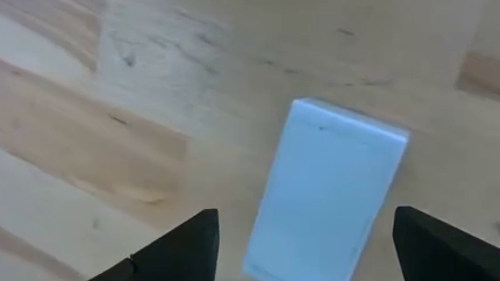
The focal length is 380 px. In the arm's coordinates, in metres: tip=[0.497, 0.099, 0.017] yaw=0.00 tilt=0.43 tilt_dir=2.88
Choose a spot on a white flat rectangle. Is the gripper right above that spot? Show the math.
White flat rectangle: pixel (325, 204)
Where the gripper would land: (323, 223)
Offset right in the image ≈ 0.001 m
Offset up in the image ≈ 0.006 m
Image right, in the arm's axes = (cos(yaw), sin(yaw)) = (cos(0.00), sin(0.00)) = (1.000, 0.000)
Image up, in the arm's axes = (-sin(yaw), cos(yaw)) = (0.000, 1.000)
Move = offset right × image right + offset up × image up = 0.001 × (1.000, 0.000) + 0.006 × (0.000, 1.000) = (0.001, 0.006) m
Target = tip + move = (0.497, 0.099) + (0.001, 0.006) = (0.498, 0.105) m
Distance to move = √(0.001² + 0.006²) = 0.006 m
Lined up (within 0.02 m)? 0.006 < 0.02, so yes
